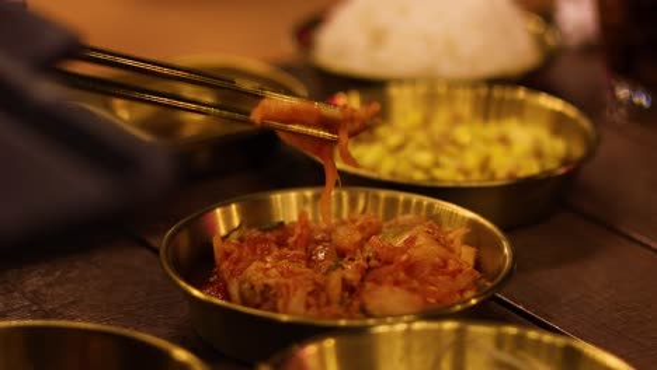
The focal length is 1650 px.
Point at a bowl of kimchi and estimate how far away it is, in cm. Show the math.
Position in the image: (329, 264)
Endpoints: (169, 275), (511, 250)
Apparent size = √((511 − 169)² + (275 − 250)²) = 343 px
True size ≈ 12.3 cm
Depth = focal length × true size ÷ apparent size = 1650 × 12.3 ÷ 343 = 59.2 cm
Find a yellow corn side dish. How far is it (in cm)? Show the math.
Position in the image: (456, 146)
Endpoints: (350, 143), (566, 149)
Apparent size = √((566 − 350)² + (149 − 143)²) = 216 px
True size ≈ 9.6 cm
Depth = focal length × true size ÷ apparent size = 1650 × 9.6 ÷ 216 = 73.3 cm
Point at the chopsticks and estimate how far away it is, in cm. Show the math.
Position in the image: (178, 100)
Endpoints: (55, 69), (339, 117)
Apparent size = √((339 − 55)² + (117 − 69)²) = 288 px
True size ≈ 9.9 cm
Depth = focal length × true size ÷ apparent size = 1650 × 9.9 ÷ 288 = 56.7 cm
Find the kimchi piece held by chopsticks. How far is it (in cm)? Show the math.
Position in the image: (317, 145)
Endpoints: (264, 98), (357, 163)
Apparent size = √((357 − 264)² + (163 − 98)²) = 113 px
True size ≈ 4.2 cm
Depth = focal length × true size ÷ apparent size = 1650 × 4.2 ÷ 113 = 61.3 cm
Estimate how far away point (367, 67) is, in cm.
84.4
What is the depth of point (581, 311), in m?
0.610
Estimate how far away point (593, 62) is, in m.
0.926
